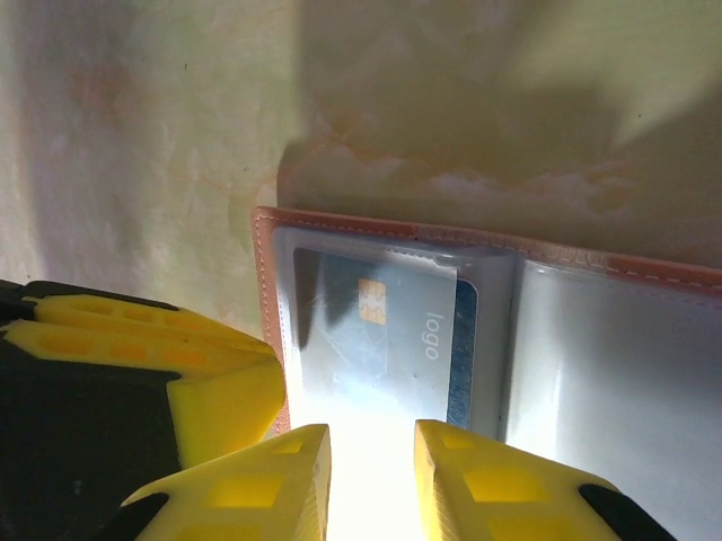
How far would I have to move to get from the teal credit card near 379,334 to the surface at 333,50 in a straight line, in cm? 7.4 centimetres
How far would I have to move to get from the surface at 593,60 to the surface at 431,134 in a straight line, in cm? 3.5 centimetres
How far would I have to move to get from the surface at 220,132 to the surface at 416,367 in a straight line, in cm? 10.3 centimetres
How far would I have to move to get from the surface at 411,63 to the surface at 607,138 in a straight line, in cm? 4.6 centimetres
Assess if the surface at 220,132 is at a larger distance from the camera than the surface at 431,134. Yes or no? yes
Tell me the distance from the viewpoint to the teal credit card near 379,334. [cm] 10.7 centimetres
Relative to the camera, is the surface at 607,138 farther off than the surface at 333,50? Yes or no? no
Taking 10 centimetres as the threshold, is the surface at 593,60 beyond it from the camera? Yes or no? no
